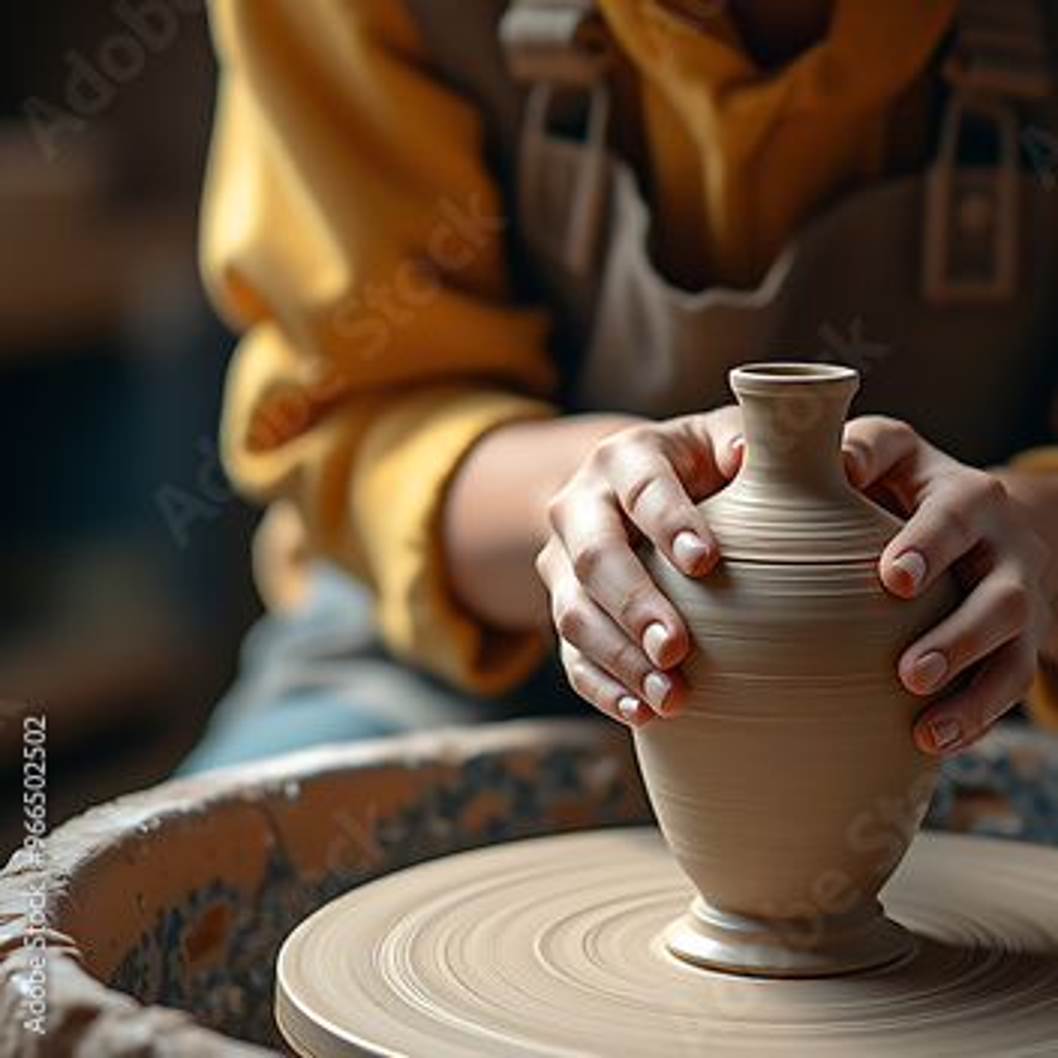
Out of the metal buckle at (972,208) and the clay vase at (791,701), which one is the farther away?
metal buckle

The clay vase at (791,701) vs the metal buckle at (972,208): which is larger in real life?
clay vase

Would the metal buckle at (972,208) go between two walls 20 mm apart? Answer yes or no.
No.

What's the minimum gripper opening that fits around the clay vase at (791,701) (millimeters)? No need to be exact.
87

